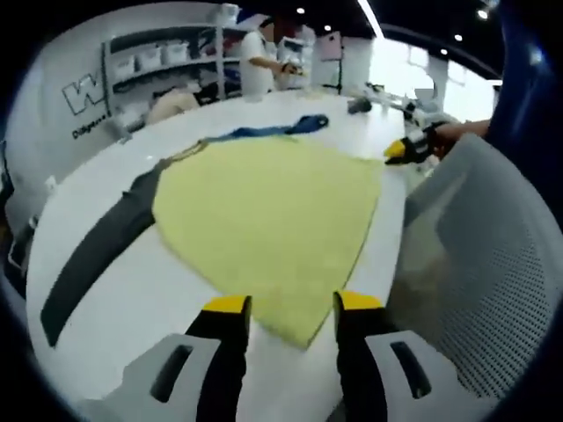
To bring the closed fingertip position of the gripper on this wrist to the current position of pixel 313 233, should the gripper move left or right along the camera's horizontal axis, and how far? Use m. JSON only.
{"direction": "right", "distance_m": 0.035}

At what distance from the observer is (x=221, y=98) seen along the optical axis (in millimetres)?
2113

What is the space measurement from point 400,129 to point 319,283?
888 millimetres

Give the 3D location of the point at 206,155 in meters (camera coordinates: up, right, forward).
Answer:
(0.125, -0.175, 0.371)

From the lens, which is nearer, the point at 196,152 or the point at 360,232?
the point at 360,232

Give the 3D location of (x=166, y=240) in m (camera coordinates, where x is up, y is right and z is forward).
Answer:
(-0.036, -0.153, 0.204)

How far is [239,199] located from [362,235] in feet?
0.570

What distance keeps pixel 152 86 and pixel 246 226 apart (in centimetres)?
280.4

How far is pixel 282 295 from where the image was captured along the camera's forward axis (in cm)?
16.1

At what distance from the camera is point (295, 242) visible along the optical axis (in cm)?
20.9

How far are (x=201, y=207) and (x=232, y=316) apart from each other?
19.6cm

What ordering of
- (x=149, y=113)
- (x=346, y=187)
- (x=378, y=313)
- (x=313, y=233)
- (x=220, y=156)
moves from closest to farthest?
(x=378, y=313)
(x=313, y=233)
(x=346, y=187)
(x=220, y=156)
(x=149, y=113)

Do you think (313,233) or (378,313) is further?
(313,233)

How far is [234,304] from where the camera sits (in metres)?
0.092

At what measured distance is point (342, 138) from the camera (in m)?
0.494

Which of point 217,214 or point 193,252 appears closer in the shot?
point 193,252

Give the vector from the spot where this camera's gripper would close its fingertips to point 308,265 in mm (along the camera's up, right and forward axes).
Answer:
(-5, 25, 62)

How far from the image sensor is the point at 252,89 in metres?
1.363

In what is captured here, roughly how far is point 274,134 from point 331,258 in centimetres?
38.6

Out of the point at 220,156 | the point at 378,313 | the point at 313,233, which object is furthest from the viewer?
the point at 220,156

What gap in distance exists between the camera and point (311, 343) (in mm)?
129

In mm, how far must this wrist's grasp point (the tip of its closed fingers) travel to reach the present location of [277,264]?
63

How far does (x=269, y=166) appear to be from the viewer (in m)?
0.337

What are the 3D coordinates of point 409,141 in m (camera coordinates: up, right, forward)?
(0.145, 0.254, 0.306)

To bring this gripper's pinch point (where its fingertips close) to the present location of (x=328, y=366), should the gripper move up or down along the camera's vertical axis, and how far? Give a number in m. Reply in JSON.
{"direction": "down", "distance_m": 0.076}

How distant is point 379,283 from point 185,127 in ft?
2.588

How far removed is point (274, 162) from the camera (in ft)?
1.154
